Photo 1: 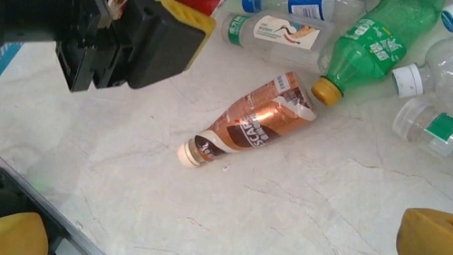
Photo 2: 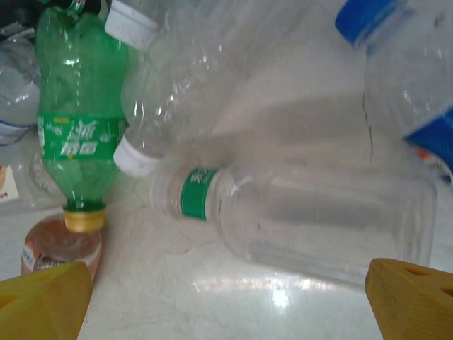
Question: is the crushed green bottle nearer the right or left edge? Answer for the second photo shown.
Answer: left

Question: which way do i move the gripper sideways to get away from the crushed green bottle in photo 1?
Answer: left

